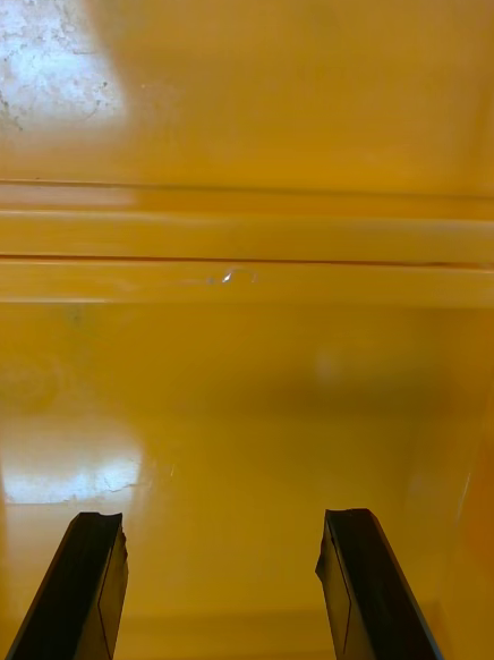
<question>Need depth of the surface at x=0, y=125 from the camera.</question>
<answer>181 millimeters</answer>
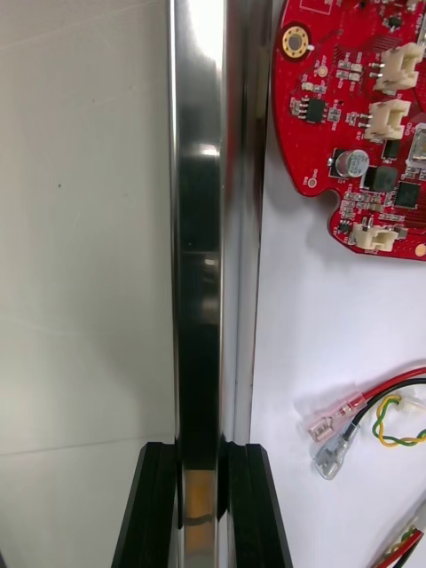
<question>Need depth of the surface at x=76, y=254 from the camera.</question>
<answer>109 millimeters</answer>
